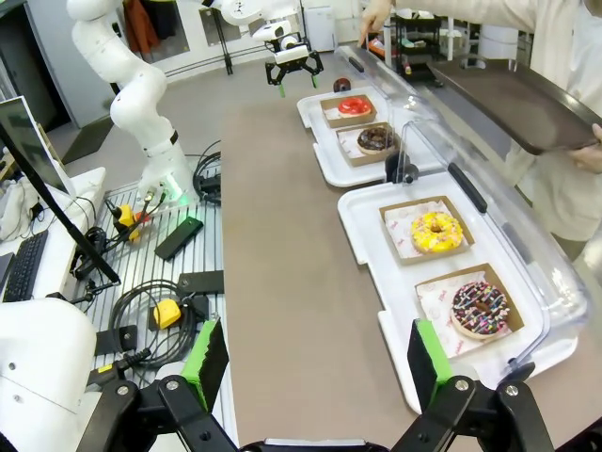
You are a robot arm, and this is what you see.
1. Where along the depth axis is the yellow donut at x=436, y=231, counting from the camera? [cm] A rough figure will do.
58 centimeters
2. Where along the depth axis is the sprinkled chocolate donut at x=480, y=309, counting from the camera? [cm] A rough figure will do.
45 centimeters
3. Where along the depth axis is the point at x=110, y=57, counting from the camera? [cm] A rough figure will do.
68 centimeters
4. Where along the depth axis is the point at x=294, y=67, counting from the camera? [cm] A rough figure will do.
75 centimeters
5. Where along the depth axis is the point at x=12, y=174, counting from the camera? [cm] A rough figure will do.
126 centimeters
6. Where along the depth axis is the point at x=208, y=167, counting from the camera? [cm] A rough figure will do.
109 centimeters
